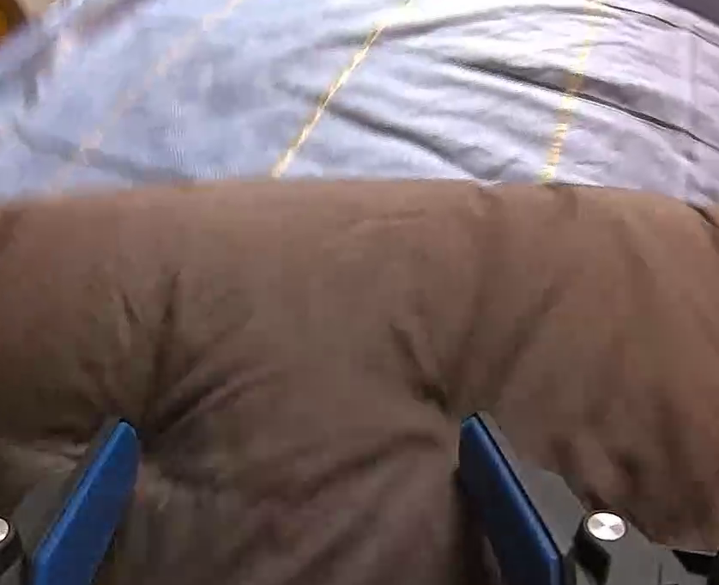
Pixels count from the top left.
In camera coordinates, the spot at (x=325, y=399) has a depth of 117 mm.
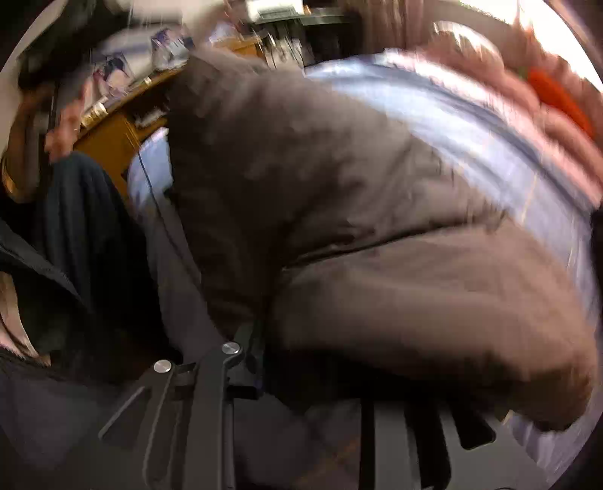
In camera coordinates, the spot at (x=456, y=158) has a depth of 374 mm.
